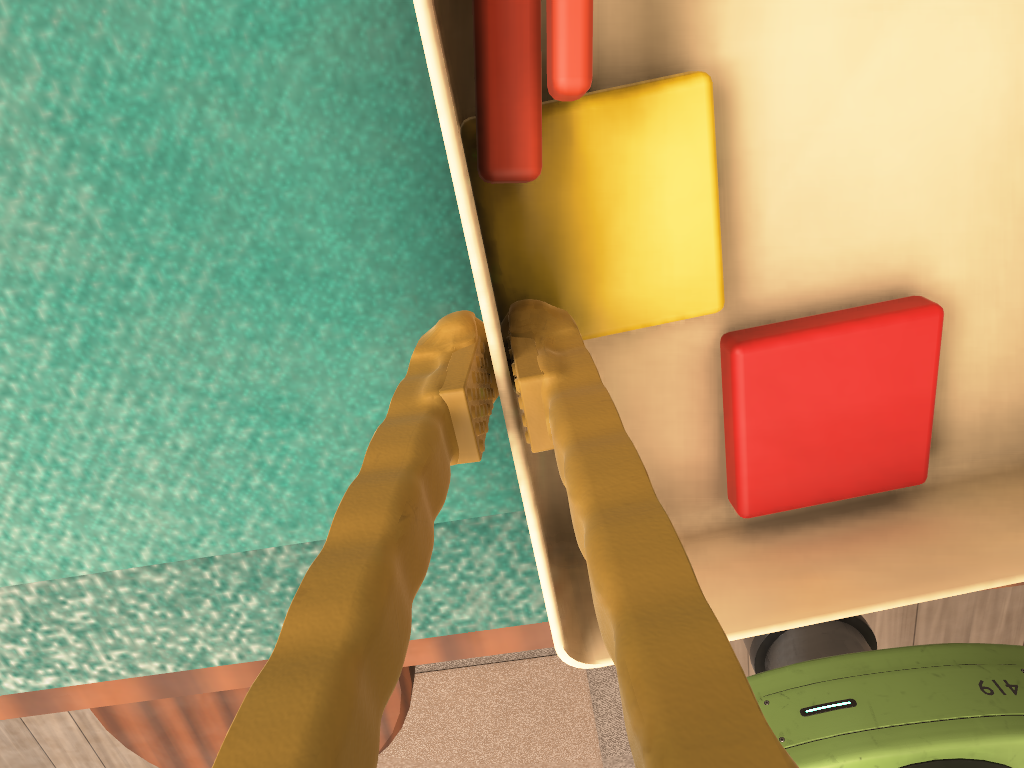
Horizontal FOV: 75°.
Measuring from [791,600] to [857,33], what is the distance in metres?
0.149

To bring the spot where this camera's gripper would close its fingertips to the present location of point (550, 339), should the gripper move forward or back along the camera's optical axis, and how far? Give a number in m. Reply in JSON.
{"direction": "back", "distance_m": 0.019}

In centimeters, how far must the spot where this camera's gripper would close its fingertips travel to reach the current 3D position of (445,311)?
3.9

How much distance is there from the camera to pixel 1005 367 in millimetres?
208

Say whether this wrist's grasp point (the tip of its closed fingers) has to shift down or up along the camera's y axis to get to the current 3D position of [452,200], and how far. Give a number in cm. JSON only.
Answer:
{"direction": "up", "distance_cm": 4.5}

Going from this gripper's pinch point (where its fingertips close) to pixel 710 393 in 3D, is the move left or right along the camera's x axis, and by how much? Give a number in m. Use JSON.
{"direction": "right", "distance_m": 0.063}

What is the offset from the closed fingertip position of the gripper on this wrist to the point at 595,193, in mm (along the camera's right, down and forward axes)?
(23, -39, -11)

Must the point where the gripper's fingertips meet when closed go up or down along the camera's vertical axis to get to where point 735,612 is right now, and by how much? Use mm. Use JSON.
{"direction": "down", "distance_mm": 71}

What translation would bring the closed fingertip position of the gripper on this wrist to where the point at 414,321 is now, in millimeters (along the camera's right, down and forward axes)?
(-27, -12, 32)

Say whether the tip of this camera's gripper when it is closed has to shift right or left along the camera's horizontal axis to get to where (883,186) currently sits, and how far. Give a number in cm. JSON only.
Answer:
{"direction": "right", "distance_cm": 10.3}

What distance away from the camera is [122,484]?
231 millimetres

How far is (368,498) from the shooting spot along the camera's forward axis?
0.354ft

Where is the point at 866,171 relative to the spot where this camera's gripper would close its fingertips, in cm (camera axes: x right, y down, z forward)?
(9.8, -4.9, 0.6)

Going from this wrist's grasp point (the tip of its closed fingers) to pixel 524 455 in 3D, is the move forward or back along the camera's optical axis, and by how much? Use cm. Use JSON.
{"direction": "back", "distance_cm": 2.0}

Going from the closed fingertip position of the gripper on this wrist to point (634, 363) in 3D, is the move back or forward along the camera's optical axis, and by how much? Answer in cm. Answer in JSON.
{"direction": "forward", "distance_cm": 2.4}

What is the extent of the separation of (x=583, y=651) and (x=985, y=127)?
17.6cm

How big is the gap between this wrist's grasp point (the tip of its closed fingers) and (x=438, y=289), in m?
0.040

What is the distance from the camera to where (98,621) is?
26.7cm

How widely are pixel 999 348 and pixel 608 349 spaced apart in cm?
12.1

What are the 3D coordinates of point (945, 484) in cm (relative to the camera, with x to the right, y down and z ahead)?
(14.1, 3.3, 21.9)
